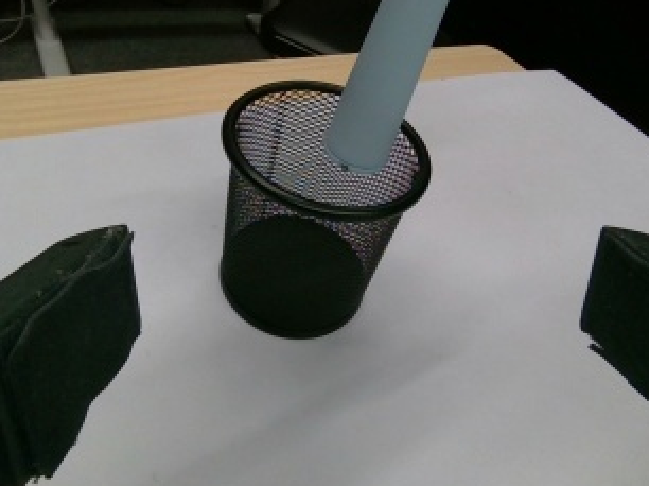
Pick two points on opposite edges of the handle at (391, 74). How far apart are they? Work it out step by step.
True span: about 2.4 cm
Endpoints: (357, 61), (414, 84)
Span in the image = sqrt((414 - 357)^2 + (84 - 61)^2) = 61 px
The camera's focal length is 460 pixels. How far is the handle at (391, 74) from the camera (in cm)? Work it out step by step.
Depth = focal length * true span / span in the image = 460 * 2.4 / 61 = 18.1 cm
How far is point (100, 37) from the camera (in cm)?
151.7
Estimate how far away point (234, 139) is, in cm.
18.4
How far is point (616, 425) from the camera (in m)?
0.252
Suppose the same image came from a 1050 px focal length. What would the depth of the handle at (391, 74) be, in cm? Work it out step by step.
Depth = focal length * true span / span in the image = 1050 * 2.4 / 61 = 41.3 cm
